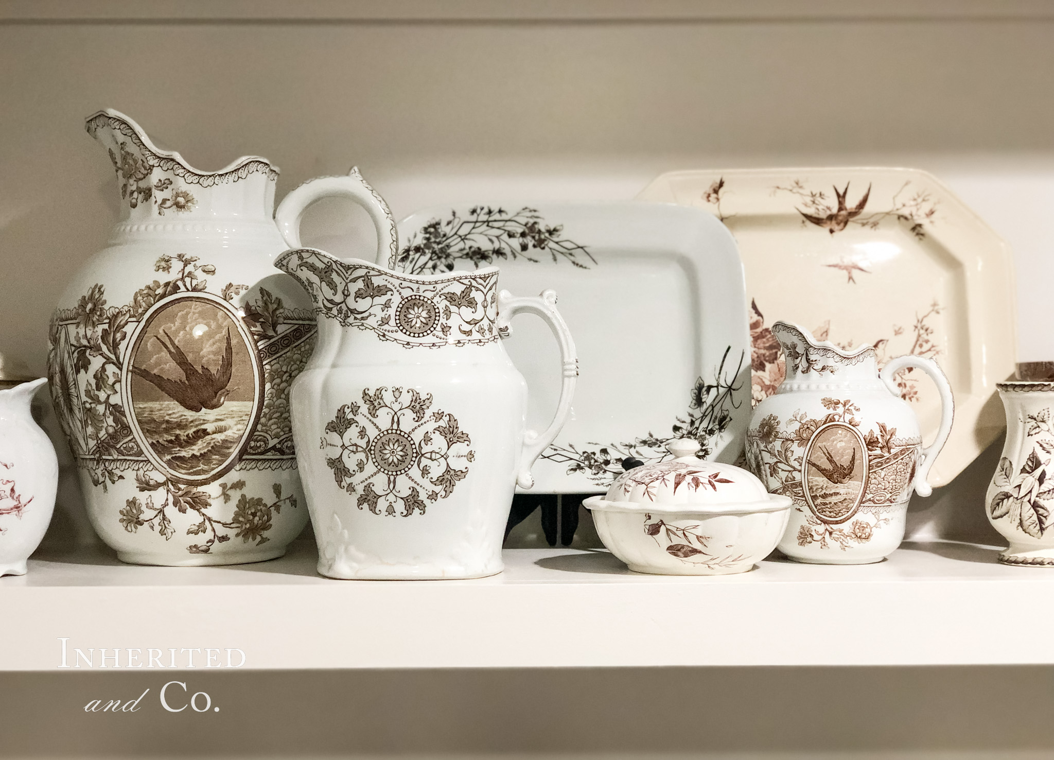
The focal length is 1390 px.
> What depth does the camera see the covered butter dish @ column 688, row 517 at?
86.1 cm
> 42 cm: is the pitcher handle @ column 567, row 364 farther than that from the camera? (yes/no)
yes
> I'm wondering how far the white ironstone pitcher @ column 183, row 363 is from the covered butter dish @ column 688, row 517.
33.9 cm
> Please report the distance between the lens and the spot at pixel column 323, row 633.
83.1 cm
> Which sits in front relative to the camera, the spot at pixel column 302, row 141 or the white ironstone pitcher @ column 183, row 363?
the white ironstone pitcher @ column 183, row 363
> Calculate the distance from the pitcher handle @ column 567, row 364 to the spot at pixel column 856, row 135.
36.0 cm
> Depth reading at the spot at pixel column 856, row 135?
110.9 cm
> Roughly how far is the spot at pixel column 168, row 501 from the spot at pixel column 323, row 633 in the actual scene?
15.9 cm
